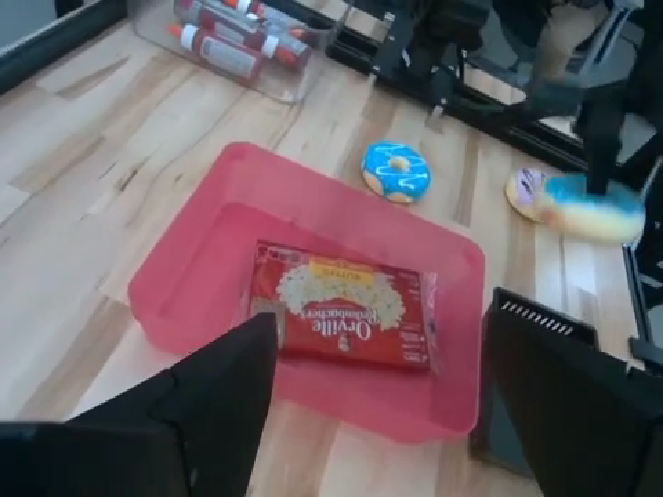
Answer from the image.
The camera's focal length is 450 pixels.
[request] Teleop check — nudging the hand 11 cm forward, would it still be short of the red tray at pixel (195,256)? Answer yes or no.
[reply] Yes
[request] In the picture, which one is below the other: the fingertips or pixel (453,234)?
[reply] The fingertips
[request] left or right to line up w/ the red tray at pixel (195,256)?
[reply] Left
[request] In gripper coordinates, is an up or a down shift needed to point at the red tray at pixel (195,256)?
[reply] Down
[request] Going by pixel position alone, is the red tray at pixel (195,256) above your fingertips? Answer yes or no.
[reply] Yes
